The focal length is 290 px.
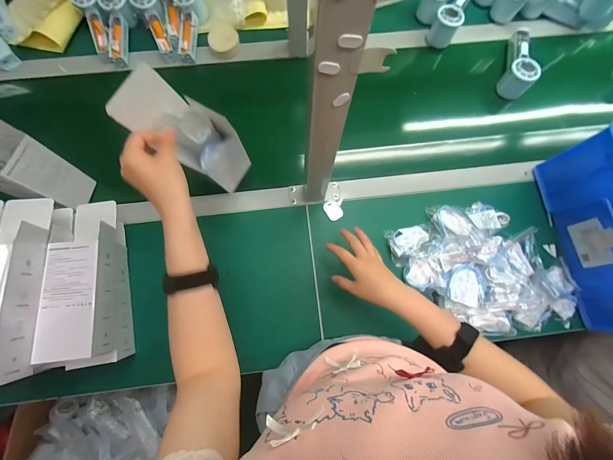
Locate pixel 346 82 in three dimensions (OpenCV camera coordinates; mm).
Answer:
(35, -129, 251)

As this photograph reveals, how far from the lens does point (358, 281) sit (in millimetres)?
433

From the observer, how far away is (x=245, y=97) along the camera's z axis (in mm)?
718

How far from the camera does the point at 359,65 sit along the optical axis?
0.230 metres

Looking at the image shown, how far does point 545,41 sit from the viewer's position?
2.336 feet

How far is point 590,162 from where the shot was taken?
18.91 inches

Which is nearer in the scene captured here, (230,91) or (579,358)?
(230,91)

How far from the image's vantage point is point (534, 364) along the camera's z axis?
3.297 ft

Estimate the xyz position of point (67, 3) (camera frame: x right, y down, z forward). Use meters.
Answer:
(-0.512, -0.485, 0.613)

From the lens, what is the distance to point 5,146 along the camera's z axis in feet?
1.434

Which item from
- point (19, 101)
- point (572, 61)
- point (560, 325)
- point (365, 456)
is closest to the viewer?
point (365, 456)

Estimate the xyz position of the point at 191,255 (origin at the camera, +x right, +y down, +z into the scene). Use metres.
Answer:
(-0.136, 0.030, 0.339)

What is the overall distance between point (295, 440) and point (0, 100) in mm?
972

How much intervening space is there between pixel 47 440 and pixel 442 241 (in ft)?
4.398

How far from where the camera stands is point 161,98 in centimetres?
34.0

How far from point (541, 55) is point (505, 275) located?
0.628m

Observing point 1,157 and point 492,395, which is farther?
point 1,157

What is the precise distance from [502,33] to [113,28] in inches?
34.31

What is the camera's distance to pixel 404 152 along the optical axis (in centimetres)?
61.5

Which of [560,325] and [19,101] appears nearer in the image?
[560,325]

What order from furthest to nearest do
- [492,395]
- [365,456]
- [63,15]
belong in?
[63,15]
[492,395]
[365,456]

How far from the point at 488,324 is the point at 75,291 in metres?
0.669

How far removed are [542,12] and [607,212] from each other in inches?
20.14
